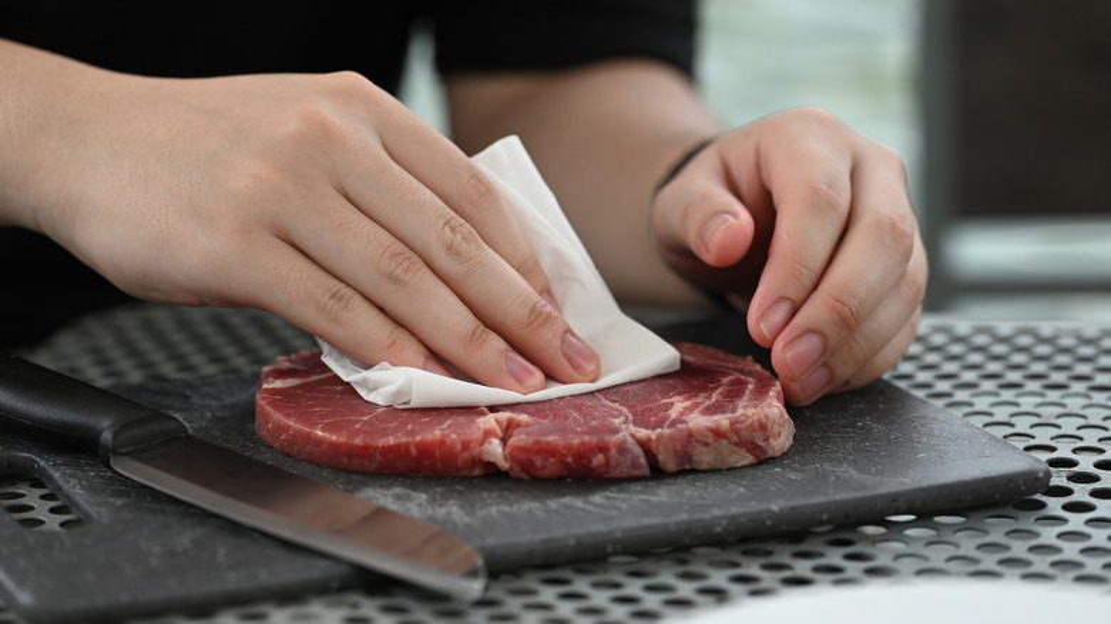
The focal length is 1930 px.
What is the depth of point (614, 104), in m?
0.914
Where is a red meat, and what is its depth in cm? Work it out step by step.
Pixel: (534, 433)
Edge pixels: (261, 429), (791, 425)
Apparent span = sqrt((791 - 261)**2 + (429 - 425)**2) = 530 px
Actual span ~ 15.8 cm
Depth = focal length * actual span / apparent span = 1930 * 15.8 / 530 = 57.5 cm
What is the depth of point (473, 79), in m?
0.988
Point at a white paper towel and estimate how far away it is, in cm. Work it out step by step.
Pixel: (569, 291)
Edge pixels: (375, 402), (594, 268)
Apparent span = sqrt((594 - 375)**2 + (402 - 268)**2) = 257 px
Actual span ~ 8.8 cm
Depth = focal length * actual span / apparent span = 1930 * 8.8 / 257 = 66.1 cm
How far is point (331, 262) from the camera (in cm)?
61.7
